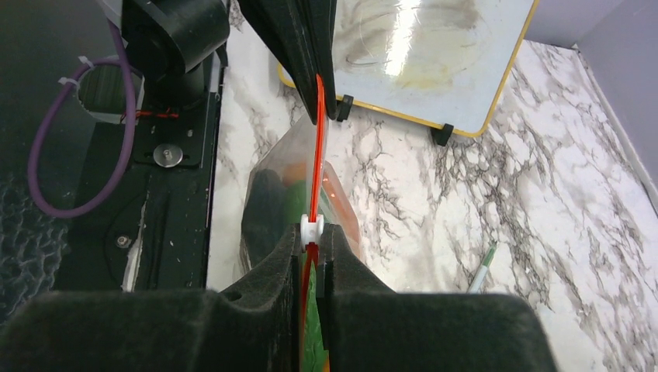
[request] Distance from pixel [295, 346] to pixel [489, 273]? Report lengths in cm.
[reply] 40.6
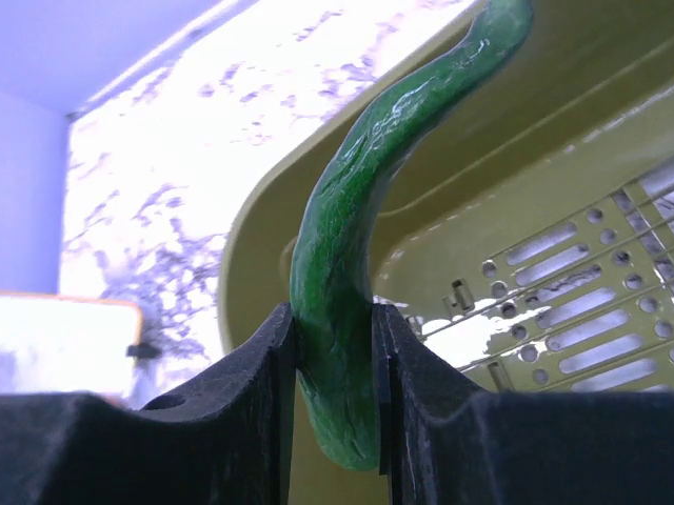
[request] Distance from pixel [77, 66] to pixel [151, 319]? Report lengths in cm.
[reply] 44.0
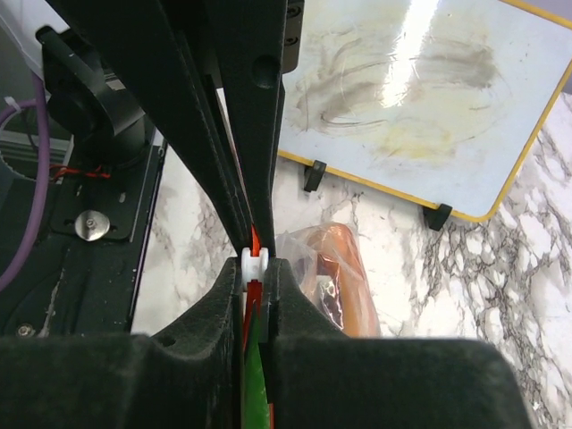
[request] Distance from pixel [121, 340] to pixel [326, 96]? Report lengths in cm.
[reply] 38.4
